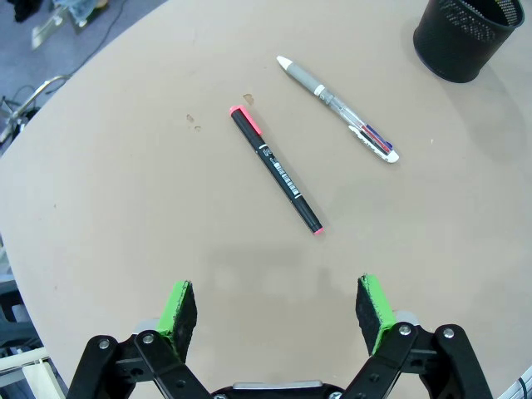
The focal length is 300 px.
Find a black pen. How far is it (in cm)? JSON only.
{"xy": [238, 112], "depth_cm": 25.7}
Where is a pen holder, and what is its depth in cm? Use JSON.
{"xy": [459, 33], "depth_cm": 17.8}
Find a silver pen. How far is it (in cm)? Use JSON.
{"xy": [364, 132], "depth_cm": 24.0}
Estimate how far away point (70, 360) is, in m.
0.263
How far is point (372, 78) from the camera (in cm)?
25.1
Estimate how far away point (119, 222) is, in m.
0.270
